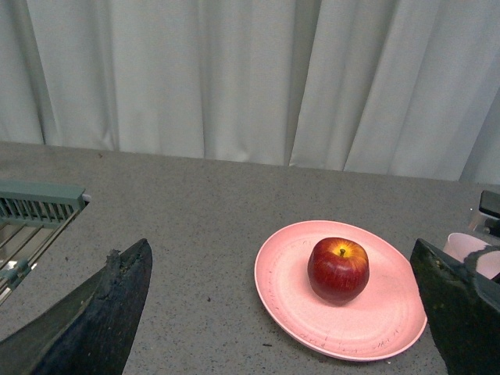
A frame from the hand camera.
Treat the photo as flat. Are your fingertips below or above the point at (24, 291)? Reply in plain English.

The fingertips appear above the point at (24, 291) in the photo.

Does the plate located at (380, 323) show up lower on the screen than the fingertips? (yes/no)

Yes.

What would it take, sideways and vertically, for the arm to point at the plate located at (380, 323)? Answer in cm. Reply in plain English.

You'd go 15.5cm to the right and 27.0cm down.

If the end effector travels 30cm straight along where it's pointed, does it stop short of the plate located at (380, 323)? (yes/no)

No.

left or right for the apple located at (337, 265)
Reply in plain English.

Right, as far as I can tell.

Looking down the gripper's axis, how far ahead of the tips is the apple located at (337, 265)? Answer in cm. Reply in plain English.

About 19.9cm.

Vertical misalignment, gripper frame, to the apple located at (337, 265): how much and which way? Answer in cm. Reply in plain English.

The apple located at (337, 265) is 19.5cm down.

